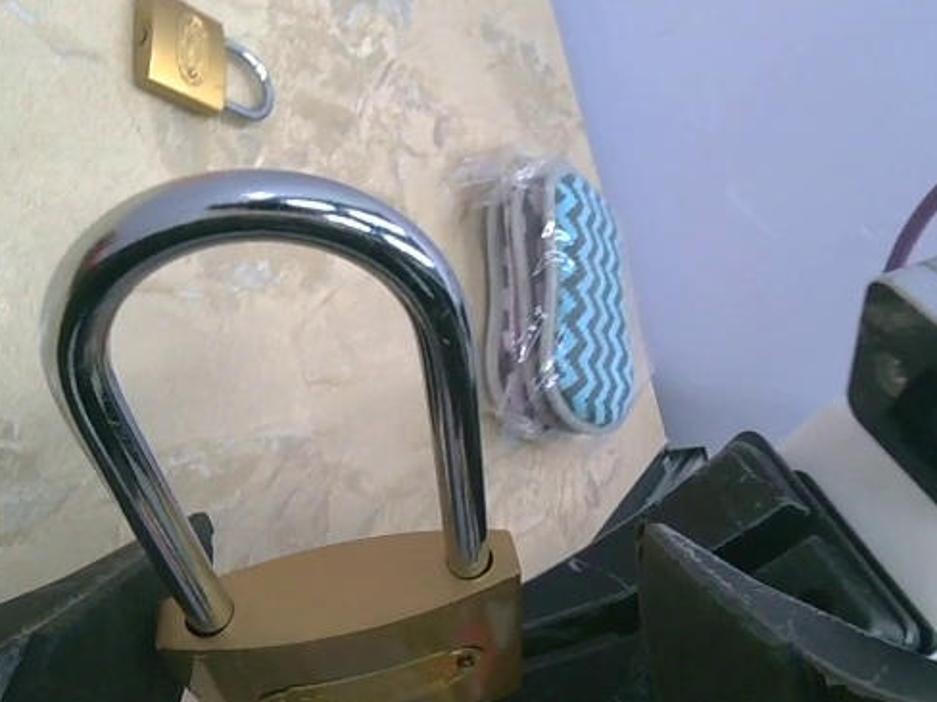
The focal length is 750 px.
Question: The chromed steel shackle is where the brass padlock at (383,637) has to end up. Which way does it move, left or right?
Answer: Left.

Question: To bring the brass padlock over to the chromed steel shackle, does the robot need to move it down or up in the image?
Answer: Up.

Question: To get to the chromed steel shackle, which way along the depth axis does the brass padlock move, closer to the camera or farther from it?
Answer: Closer.

